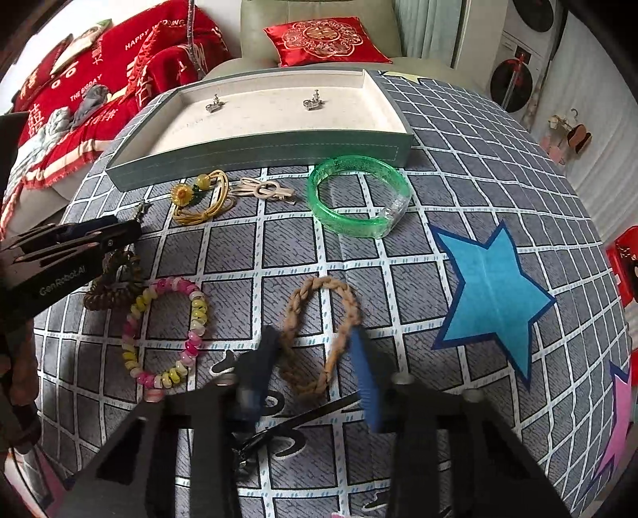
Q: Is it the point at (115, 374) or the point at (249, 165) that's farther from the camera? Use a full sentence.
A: Of the point at (115, 374) and the point at (249, 165), the more distant from the viewpoint is the point at (249, 165).
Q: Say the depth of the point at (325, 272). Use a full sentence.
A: In this image, the depth of the point at (325, 272) is roughly 145mm.
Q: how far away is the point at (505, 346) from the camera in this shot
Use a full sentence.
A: In this image, the depth of the point at (505, 346) is roughly 118mm.
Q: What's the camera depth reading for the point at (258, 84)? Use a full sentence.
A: From the lens, the point at (258, 84) is about 277mm away.
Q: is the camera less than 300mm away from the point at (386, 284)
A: yes
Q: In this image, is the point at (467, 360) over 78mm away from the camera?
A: yes
